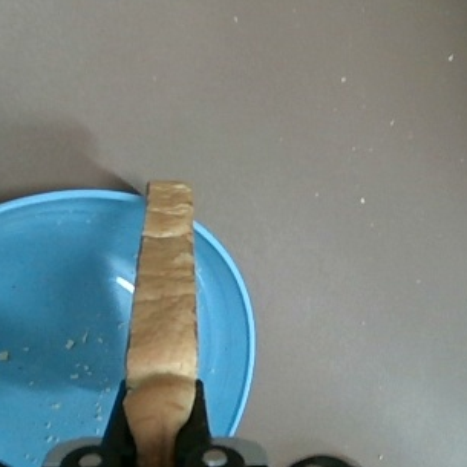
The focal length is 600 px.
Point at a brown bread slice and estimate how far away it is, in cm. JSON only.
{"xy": [164, 276], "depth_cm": 16.8}
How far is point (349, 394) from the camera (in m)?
0.396
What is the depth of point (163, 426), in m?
0.129
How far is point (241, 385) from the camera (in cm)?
28.5
